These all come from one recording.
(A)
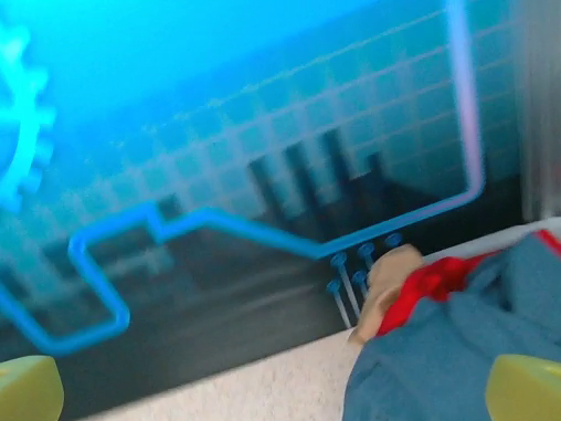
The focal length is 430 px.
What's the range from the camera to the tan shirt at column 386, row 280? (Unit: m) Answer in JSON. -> {"answer_m": 0.467}
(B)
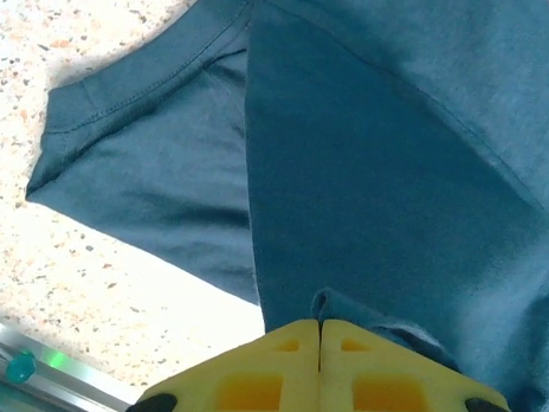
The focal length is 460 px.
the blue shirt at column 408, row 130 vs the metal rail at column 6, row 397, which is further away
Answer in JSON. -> {"answer": "metal rail"}
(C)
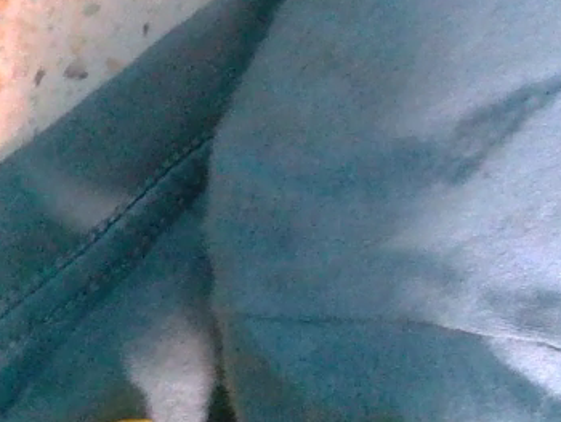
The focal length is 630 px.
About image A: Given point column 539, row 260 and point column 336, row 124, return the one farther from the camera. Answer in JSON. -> {"answer": "point column 336, row 124"}
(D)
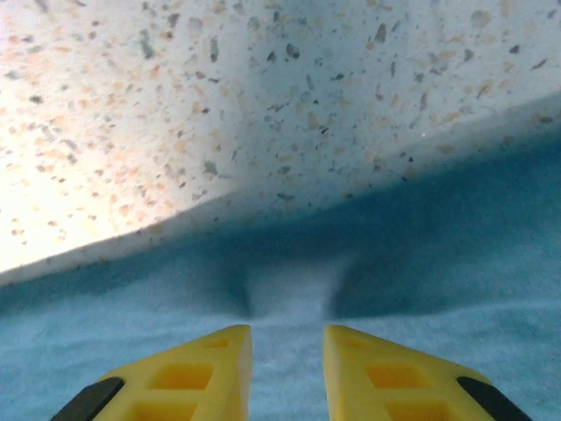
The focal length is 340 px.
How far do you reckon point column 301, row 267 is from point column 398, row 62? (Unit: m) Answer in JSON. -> {"answer_m": 0.058}
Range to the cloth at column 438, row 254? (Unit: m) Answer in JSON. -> {"answer_m": 0.091}
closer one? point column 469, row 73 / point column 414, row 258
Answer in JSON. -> {"answer": "point column 469, row 73"}
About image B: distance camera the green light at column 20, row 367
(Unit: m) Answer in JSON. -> {"answer_m": 0.269}
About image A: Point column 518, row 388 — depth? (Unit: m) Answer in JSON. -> {"answer_m": 0.084}
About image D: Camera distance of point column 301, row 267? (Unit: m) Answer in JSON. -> {"answer_m": 0.099}
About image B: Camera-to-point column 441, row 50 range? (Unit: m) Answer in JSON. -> {"answer_m": 0.231}
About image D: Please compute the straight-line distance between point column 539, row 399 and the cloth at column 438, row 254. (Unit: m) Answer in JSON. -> {"answer_m": 0.066}
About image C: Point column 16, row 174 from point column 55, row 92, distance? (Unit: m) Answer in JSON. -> {"answer_m": 0.013}
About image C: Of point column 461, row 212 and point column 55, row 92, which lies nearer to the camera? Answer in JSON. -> {"answer": "point column 55, row 92"}
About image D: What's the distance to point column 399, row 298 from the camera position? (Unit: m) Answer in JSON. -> {"answer_m": 0.098}
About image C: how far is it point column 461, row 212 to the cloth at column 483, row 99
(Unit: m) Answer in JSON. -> {"answer_m": 0.020}
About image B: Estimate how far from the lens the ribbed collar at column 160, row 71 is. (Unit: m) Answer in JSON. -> {"answer_m": 0.221}
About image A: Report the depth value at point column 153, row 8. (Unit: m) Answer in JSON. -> {"answer_m": 0.380}
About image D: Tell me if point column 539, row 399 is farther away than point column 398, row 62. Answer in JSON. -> {"answer": true}
